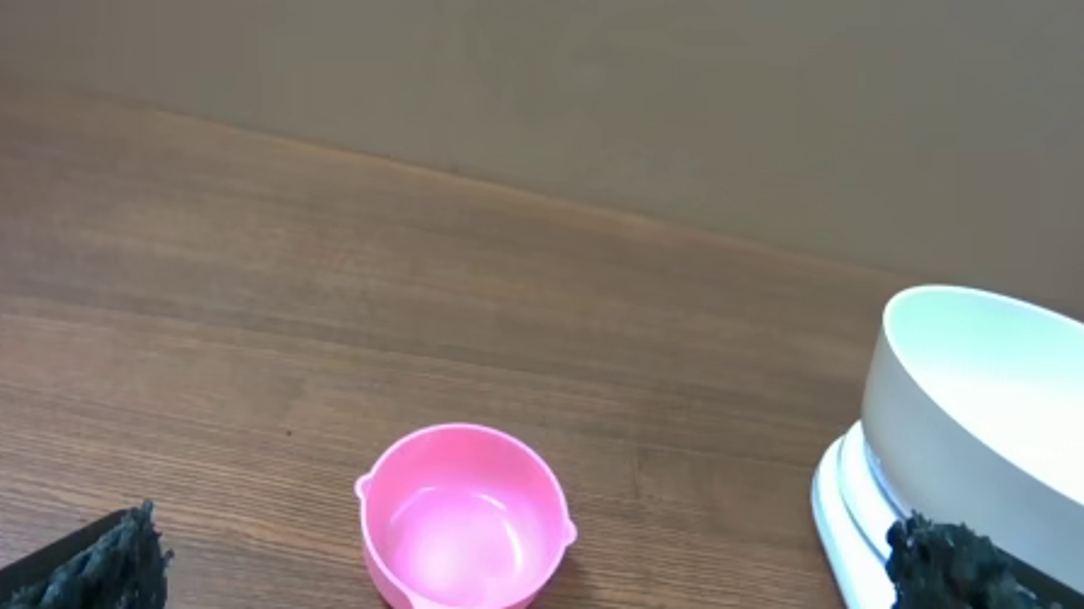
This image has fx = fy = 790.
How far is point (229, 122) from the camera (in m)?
0.601
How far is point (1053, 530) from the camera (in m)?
0.257
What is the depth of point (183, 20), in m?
0.570
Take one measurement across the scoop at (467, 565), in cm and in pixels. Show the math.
Actual span ≈ 6.7 cm
Edges: (372, 579), (564, 551)
Apparent span = sqrt((564 - 372)^2 + (579 - 551)^2) = 194 px
